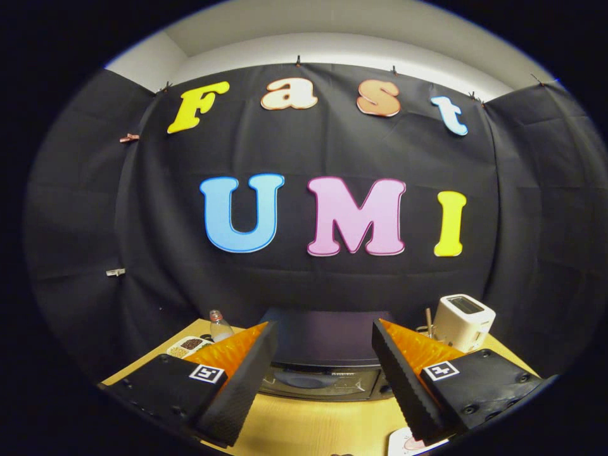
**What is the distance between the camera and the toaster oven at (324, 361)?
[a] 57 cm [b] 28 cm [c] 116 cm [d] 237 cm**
[b]

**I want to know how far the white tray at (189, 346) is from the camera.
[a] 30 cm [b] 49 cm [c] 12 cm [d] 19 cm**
[b]

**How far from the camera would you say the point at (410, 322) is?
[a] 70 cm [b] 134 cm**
[a]

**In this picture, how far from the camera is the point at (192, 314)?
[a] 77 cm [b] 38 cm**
[a]

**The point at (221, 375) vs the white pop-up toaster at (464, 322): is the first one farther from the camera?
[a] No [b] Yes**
[a]

